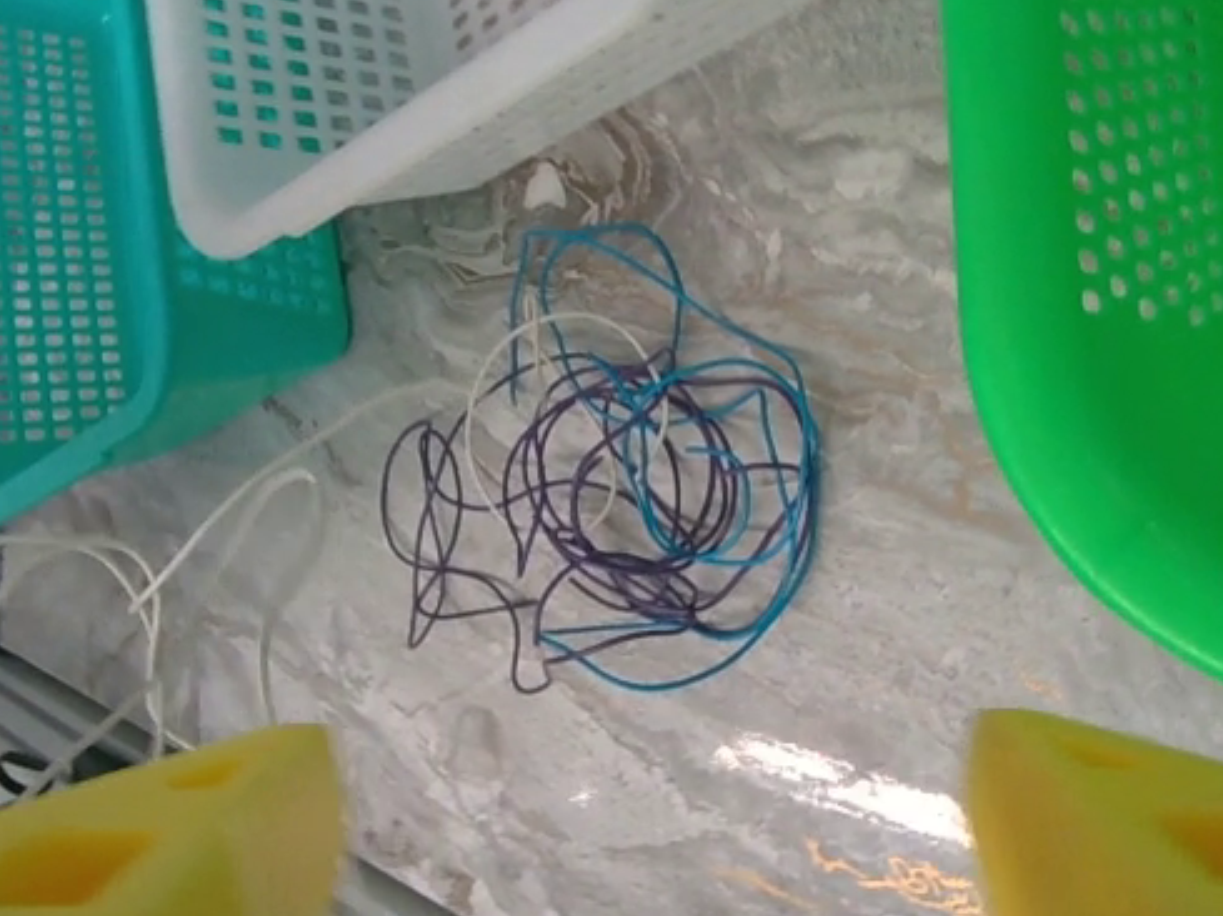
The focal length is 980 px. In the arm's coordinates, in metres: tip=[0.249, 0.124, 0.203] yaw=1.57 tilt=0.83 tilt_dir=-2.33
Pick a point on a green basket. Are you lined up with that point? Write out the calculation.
Green basket: at (1196, 88)
Spot straight below the gripper: (1125, 579)
Gap right in the picture ≈ 0.028 m
Gap up in the picture ≈ 0.109 m
Picture right, in the arm's axes = (cos(yaw), sin(yaw)) = (cos(1.57), sin(1.57)) = (0.001, 1.000)
Picture up, in the arm's axes = (-sin(yaw), cos(yaw)) = (-1.000, 0.001)
Move = gap right * picture right + gap up * picture up = 0.028 * (0.001, 1.000) + 0.109 * (-1.000, 0.001) = (-0.109, 0.028) m
Goal = tip + move = (0.249, 0.124) + (-0.109, 0.028) = (0.140, 0.152) m
Length of the move = sqrt((-0.109)^2 + 0.028^2) = 0.113 m
Lined up (within 0.02 m)? 0.113 >= 0.02, so no
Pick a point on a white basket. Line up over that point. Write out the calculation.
White basket: at (383, 16)
Spot straight below the gripper: (1125, 579)
Gap right in the picture ≈ -0.253 m
Gap up in the picture ≈ 0.216 m
Picture right, in the arm's axes = (cos(yaw), sin(yaw)) = (cos(1.57), sin(1.57)) = (0.001, 1.000)
Picture up, in the arm's axes = (-sin(yaw), cos(yaw)) = (-1.000, 0.001)
Move = gap right * picture right + gap up * picture up = -0.253 * (0.001, 1.000) + 0.216 * (-1.000, 0.001) = (-0.216, -0.253) m
Goal = tip + move = (0.249, 0.124) + (-0.216, -0.253) = (0.033, -0.129) m
Length of the move = sqrt((-0.216)^2 + (-0.253)^2) = 0.333 m
Lined up before the move (within 0.02 m)? 0.333 >= 0.02, so no
